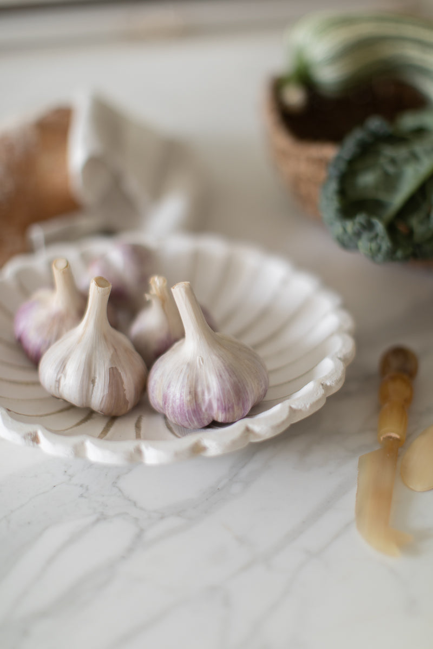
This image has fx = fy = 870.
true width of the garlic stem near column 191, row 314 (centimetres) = 1.0
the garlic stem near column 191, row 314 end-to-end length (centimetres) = 2.9
